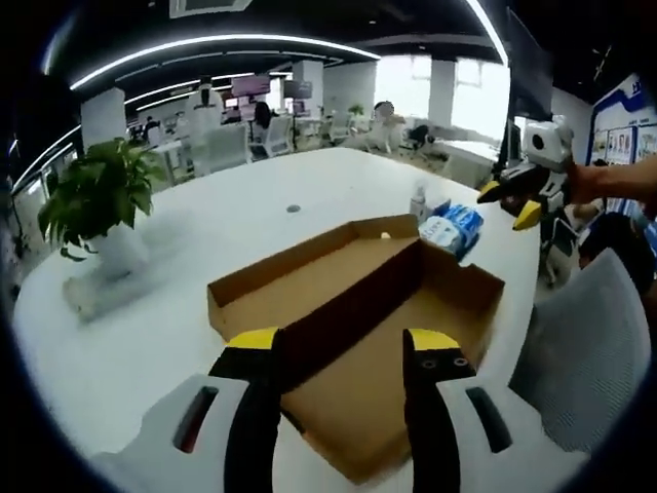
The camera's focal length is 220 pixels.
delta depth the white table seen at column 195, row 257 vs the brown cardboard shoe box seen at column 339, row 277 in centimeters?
11.7 cm
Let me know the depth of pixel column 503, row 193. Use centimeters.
24.6 cm
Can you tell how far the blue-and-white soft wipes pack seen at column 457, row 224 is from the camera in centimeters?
41.8 cm
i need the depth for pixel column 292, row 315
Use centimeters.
21.6 cm
